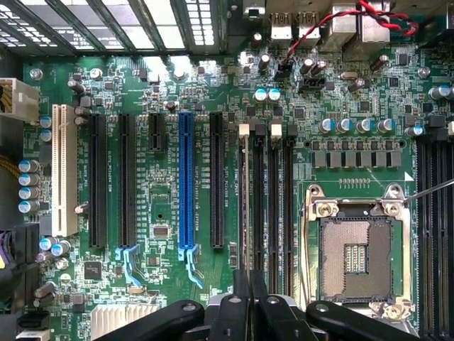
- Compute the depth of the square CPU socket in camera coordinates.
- about 0.193 m
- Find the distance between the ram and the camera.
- about 0.188 m
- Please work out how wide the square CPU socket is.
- about 0.049 m
